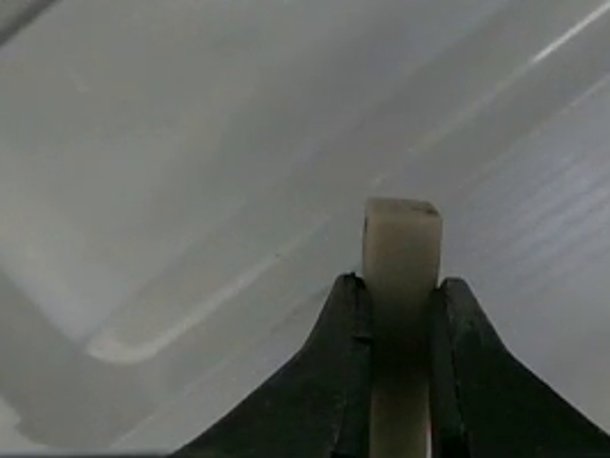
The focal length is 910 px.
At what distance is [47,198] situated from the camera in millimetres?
241

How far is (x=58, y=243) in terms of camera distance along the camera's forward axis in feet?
0.805

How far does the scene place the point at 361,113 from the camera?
0.227 metres

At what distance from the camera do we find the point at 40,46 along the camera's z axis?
227 millimetres

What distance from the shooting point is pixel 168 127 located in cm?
23.2

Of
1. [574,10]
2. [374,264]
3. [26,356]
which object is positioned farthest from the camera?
[26,356]

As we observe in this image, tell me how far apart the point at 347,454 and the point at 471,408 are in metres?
0.015

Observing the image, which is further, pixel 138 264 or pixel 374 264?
pixel 138 264

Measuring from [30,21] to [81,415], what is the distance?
0.097 metres

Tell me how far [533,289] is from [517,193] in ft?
0.093

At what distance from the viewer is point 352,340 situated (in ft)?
0.372

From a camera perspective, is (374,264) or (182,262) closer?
(374,264)

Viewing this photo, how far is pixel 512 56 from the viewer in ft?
0.717

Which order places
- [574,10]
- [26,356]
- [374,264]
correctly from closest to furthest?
[374,264] < [574,10] < [26,356]

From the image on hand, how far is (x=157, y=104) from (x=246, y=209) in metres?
0.035

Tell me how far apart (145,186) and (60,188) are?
22mm

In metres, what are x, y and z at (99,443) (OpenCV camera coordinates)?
(-0.049, 0.051, 0.230)

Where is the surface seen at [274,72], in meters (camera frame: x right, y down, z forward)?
(-0.007, -0.039, 0.225)

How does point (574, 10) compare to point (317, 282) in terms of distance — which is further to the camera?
point (317, 282)

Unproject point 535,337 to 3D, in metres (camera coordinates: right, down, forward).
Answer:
(0.064, 0.030, 0.247)

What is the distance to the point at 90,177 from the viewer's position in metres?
0.238

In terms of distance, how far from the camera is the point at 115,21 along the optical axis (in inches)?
8.79
